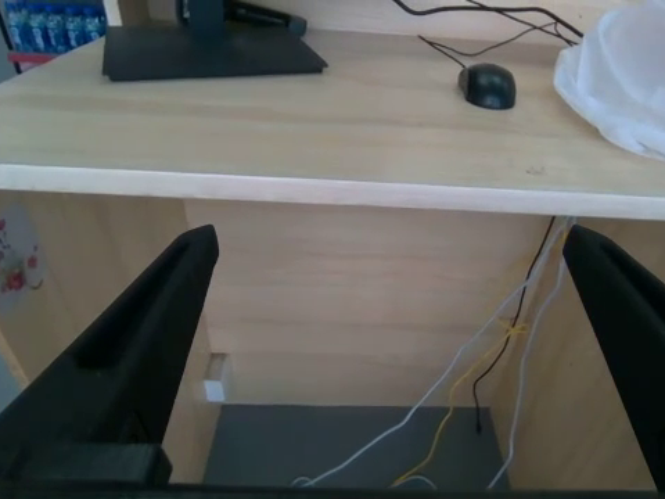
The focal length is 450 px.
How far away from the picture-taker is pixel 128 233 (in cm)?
64.9

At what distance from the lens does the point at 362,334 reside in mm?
1081

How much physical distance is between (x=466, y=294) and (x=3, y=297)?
32.03 inches

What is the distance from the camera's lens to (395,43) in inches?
25.64

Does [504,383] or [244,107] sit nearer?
[244,107]

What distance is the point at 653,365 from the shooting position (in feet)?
0.289

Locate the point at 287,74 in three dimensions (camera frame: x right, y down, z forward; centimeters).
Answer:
(-4.8, -19.0, 50.0)

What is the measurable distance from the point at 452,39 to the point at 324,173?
1.678 ft

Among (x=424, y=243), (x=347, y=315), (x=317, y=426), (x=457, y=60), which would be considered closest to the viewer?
(x=457, y=60)

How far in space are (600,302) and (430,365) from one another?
1.080 m

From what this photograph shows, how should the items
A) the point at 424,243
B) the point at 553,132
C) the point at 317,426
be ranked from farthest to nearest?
the point at 317,426, the point at 424,243, the point at 553,132

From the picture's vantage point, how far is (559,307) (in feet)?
2.888

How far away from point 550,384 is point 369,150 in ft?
2.586

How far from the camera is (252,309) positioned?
1.034 meters

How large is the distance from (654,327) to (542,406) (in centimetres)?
98.7

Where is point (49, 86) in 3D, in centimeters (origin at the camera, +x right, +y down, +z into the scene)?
(-25.9, -14.9, 43.3)

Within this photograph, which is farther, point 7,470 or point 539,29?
point 539,29

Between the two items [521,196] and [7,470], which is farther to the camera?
[521,196]

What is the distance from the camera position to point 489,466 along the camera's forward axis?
3.648 feet

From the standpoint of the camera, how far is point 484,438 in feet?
3.781

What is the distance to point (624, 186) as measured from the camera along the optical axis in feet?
1.040

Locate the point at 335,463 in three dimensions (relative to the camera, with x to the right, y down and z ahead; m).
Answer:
(0.009, 0.536, 1.121)

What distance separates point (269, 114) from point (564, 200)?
0.820 ft
